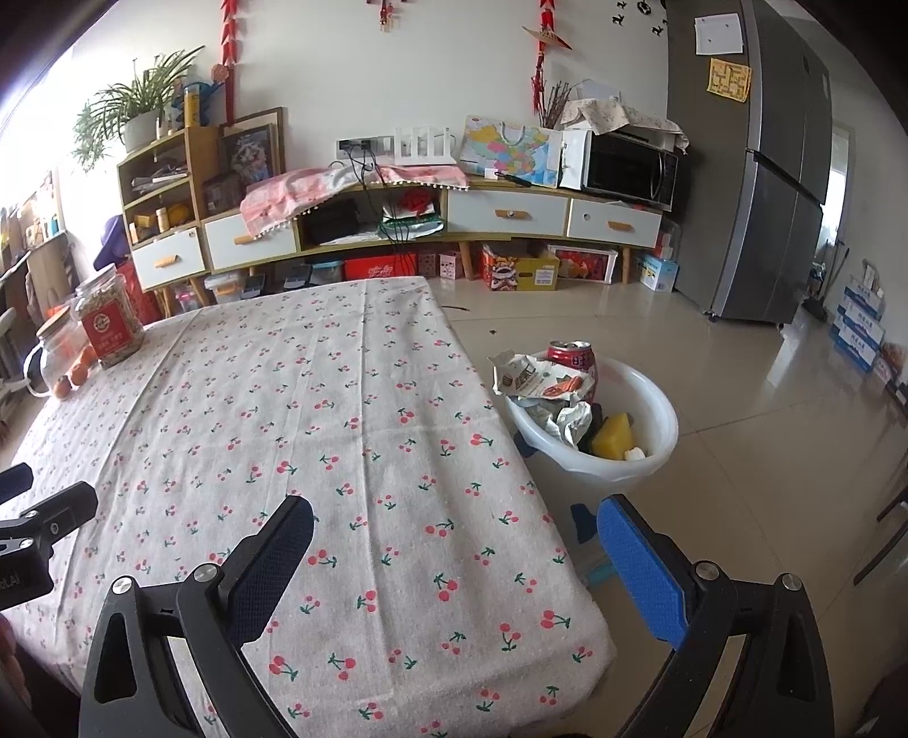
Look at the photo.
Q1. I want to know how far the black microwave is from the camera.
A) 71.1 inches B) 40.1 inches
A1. B

